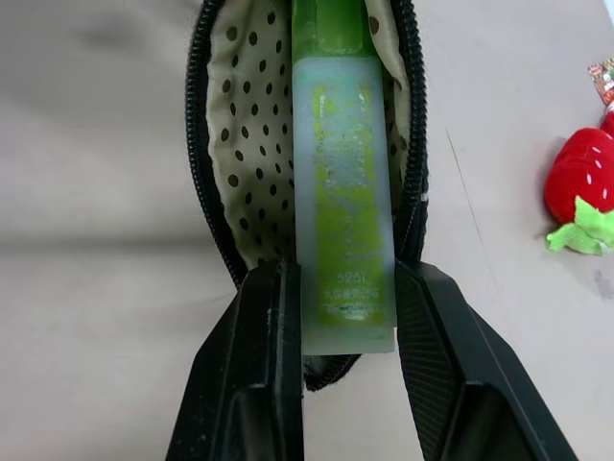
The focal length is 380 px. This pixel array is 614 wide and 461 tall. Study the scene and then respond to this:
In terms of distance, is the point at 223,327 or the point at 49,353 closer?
the point at 223,327

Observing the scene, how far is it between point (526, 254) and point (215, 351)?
1.010ft

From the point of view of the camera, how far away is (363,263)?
3.60 inches

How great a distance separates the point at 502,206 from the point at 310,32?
0.262 metres

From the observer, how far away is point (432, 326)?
67 mm

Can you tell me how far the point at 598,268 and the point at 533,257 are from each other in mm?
92

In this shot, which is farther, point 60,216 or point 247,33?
point 60,216

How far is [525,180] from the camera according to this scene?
326mm

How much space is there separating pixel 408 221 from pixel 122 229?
13.5cm

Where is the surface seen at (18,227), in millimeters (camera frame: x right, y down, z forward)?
(-118, -2, 156)

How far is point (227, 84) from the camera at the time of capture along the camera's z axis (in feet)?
0.302

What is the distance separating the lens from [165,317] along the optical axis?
0.173 meters

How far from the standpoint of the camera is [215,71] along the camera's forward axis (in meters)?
0.088

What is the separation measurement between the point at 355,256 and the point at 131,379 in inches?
4.90

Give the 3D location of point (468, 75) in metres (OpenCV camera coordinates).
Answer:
(0.145, -0.136, 0.324)

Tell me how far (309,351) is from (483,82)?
33.1 centimetres

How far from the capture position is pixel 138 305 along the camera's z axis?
169 mm

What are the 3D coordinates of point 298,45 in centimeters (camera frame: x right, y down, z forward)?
(-0.1, -4.9, 9.8)

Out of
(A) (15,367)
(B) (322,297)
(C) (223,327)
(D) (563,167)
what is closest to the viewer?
(C) (223,327)

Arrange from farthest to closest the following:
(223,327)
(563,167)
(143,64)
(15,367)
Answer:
(563,167) → (143,64) → (15,367) → (223,327)

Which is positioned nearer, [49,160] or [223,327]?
[223,327]

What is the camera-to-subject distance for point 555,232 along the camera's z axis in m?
0.301

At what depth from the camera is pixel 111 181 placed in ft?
0.580
